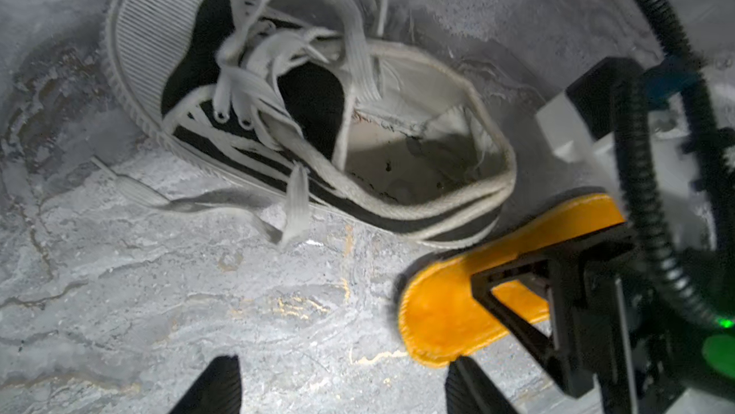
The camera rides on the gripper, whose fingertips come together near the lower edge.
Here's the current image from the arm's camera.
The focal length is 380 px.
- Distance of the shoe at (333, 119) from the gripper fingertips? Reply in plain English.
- The separation between the fingertips and the shoe at (333, 119) measures 4 inches.
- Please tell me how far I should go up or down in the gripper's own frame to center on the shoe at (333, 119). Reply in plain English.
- The up/down offset of the shoe at (333, 119) from the tool axis, in the tool frame, is 1 inch up.
